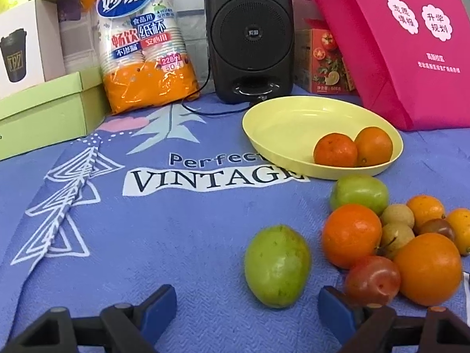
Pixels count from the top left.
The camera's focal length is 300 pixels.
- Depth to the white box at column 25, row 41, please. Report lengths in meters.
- 0.292m.
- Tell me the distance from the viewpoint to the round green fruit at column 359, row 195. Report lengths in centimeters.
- 20.2cm.
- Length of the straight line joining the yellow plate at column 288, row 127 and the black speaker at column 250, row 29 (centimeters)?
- 16.4cm.
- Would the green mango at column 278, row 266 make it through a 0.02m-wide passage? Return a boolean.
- False
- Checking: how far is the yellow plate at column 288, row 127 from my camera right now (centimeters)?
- 34.7cm.
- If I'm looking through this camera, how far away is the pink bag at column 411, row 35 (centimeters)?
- 33.8cm.
